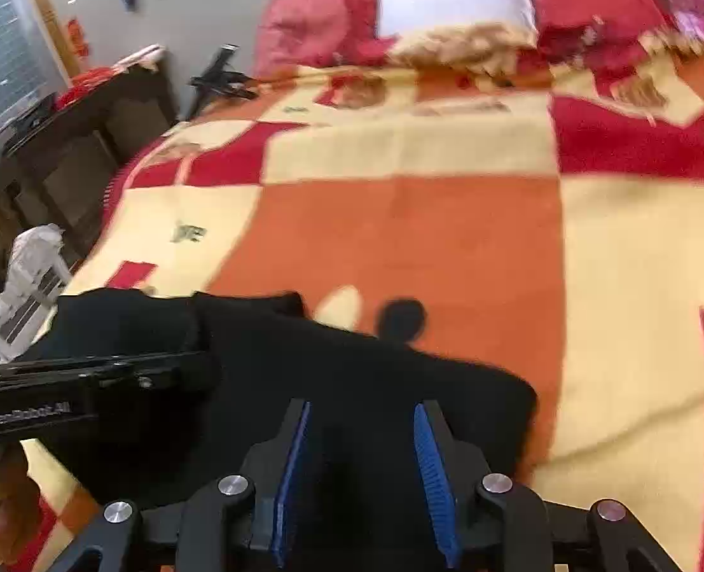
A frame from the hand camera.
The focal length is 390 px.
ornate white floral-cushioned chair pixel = Can't see any ornate white floral-cushioned chair.
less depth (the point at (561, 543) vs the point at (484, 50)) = point at (561, 543)
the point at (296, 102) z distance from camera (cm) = 72.5
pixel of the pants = (364, 445)
